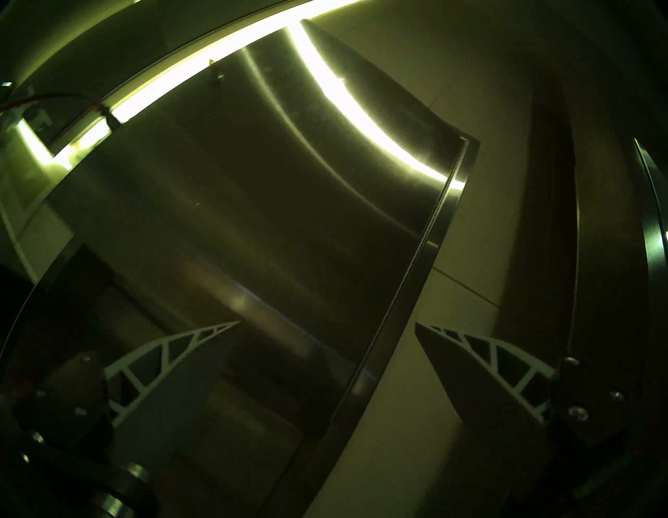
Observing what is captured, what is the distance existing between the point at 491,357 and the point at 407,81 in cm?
63.0

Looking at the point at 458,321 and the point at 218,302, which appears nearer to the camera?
the point at 218,302

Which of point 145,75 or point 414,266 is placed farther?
point 145,75

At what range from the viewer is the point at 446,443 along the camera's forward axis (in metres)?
0.252

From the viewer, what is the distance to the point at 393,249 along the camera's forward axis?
13.28 inches

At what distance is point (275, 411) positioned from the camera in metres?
0.248

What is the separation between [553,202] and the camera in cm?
42.8

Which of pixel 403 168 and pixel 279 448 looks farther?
pixel 403 168

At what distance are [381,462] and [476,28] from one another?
1364 millimetres

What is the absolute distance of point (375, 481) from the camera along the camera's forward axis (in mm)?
231

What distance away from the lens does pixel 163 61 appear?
0.401m

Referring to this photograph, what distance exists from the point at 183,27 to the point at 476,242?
74.4cm

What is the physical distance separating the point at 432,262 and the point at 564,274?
0.255 meters

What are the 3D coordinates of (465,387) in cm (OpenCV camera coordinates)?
(4.3, 4.2, 7.5)

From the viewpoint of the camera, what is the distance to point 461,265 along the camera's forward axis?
34.6 centimetres

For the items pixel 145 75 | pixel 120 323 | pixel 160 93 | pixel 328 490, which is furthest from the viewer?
pixel 160 93

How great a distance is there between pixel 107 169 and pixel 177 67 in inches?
13.45

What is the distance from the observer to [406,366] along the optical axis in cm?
28.4

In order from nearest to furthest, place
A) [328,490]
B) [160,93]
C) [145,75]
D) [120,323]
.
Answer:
1. [328,490]
2. [120,323]
3. [145,75]
4. [160,93]

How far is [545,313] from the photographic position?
1.086ft

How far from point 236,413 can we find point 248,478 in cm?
6.8

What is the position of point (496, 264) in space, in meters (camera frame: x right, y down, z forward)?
(0.247, 0.011, 0.354)

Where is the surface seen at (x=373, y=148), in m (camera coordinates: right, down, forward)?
(0.071, -0.173, 0.397)
